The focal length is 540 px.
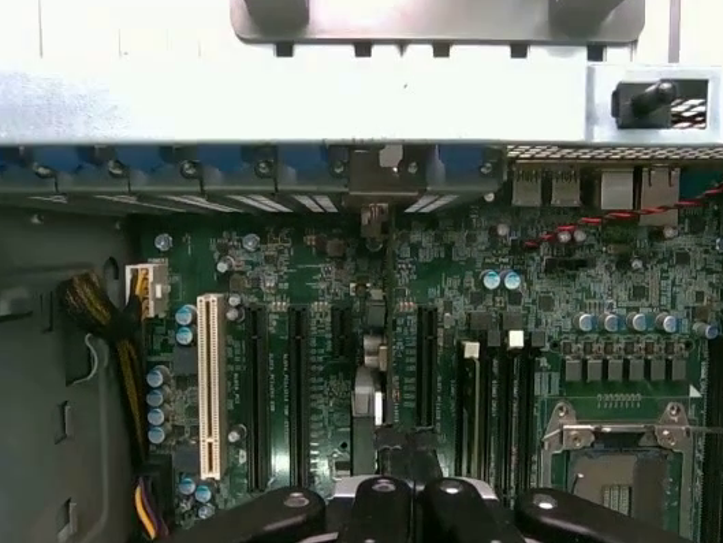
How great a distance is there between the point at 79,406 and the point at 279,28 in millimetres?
196

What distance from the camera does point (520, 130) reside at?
4.21 inches

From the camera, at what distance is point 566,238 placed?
0.247 metres

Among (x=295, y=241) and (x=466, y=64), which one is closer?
(x=466, y=64)

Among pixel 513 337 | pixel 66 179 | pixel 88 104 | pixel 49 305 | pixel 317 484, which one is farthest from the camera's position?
pixel 317 484

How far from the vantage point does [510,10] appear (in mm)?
268

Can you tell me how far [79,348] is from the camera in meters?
0.215

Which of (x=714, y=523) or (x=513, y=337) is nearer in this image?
(x=513, y=337)

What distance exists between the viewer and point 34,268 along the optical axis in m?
0.186

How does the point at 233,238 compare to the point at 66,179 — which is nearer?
the point at 66,179

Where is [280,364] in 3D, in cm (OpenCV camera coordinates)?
(-3.9, 4.5, 25.9)

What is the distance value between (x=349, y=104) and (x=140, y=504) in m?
0.207

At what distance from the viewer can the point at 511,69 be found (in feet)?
0.348

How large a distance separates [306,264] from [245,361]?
55 millimetres

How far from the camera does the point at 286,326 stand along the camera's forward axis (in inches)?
10.18

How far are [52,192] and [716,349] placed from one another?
0.945 feet

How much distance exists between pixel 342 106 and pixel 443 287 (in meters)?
0.163

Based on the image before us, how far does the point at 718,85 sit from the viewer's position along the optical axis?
0.353 ft

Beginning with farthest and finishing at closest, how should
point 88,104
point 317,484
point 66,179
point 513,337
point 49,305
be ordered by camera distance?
1. point 317,484
2. point 513,337
3. point 49,305
4. point 66,179
5. point 88,104

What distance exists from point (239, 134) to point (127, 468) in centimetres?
21.3

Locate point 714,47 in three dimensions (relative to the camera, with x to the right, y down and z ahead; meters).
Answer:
(0.182, -0.115, 0.272)

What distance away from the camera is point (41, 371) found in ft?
0.623

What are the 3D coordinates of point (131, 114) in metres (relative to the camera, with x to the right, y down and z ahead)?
(-0.045, -0.031, 0.106)
